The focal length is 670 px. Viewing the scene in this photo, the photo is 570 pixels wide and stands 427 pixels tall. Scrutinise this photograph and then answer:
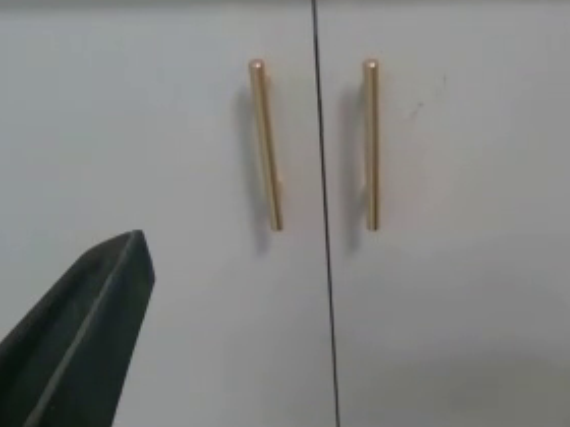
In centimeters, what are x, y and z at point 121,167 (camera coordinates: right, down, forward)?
(-13.5, -3.7, 58.1)

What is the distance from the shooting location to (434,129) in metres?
0.538

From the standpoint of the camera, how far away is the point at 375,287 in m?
0.647

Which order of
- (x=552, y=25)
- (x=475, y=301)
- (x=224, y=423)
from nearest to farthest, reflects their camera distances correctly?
(x=552, y=25) < (x=475, y=301) < (x=224, y=423)

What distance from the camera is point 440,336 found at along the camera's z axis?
2.243 feet

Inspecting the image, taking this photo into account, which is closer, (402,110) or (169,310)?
(402,110)

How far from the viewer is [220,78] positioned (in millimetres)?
527

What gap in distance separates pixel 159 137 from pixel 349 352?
12.07 inches

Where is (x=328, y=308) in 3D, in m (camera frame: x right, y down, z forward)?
(0.045, 0.096, 0.667)

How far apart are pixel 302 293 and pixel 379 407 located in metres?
0.206

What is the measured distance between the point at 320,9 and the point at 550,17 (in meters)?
0.166

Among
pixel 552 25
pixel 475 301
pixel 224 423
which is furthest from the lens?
pixel 224 423

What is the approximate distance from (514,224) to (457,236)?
2.06 inches

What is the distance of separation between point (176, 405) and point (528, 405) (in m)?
0.414

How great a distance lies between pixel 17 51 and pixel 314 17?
0.728 ft

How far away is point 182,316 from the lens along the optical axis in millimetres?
684

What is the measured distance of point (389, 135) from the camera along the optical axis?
545 millimetres

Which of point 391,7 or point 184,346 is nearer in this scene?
point 391,7

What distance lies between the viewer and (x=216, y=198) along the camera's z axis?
0.594 metres

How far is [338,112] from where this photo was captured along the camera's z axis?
0.536 m

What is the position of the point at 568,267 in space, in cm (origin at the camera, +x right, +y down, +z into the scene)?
(27.3, 5.1, 61.3)

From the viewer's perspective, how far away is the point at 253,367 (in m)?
0.729

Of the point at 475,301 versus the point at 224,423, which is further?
the point at 224,423
